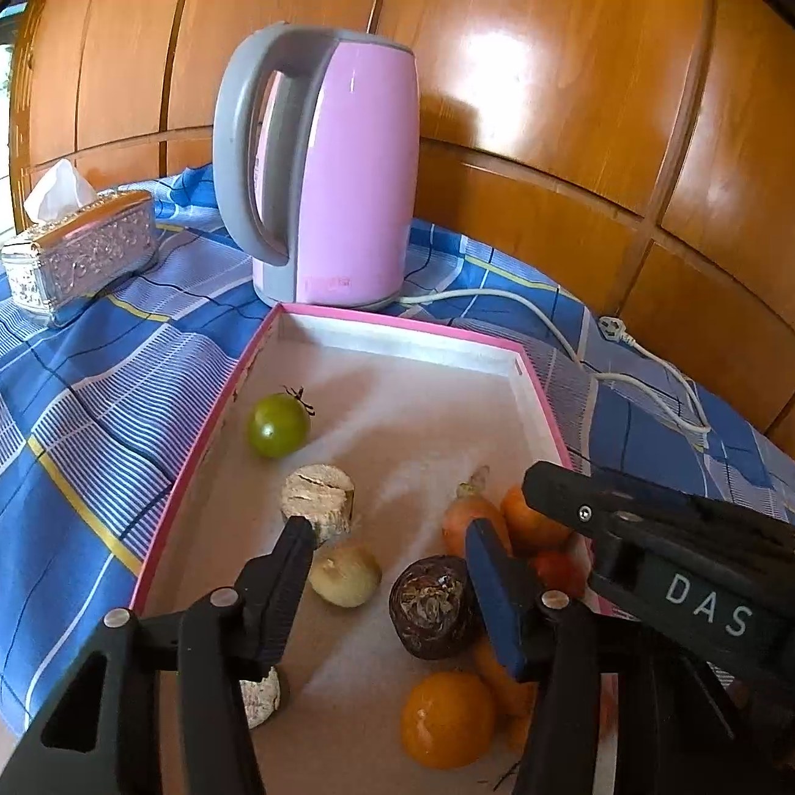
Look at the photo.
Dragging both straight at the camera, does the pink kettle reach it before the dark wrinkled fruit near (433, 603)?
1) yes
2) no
2
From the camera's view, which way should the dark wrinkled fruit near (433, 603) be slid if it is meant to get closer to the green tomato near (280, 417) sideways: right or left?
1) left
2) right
1
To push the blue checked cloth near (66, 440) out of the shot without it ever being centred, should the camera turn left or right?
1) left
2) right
2
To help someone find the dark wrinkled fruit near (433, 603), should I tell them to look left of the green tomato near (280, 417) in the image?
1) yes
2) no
2
